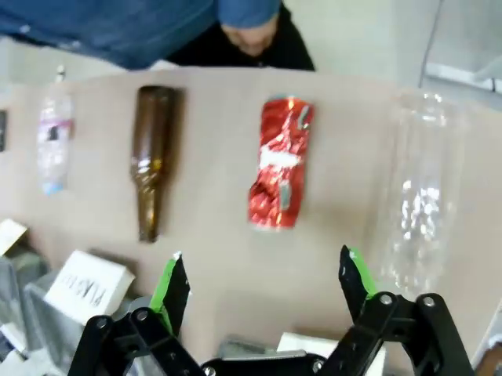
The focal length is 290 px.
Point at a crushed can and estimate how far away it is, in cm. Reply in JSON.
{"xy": [280, 173], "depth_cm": 27.6}
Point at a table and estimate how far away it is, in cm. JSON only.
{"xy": [205, 196], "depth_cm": 35.2}
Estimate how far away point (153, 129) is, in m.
0.314
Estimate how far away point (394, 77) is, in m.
1.013
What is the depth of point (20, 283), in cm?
41.8
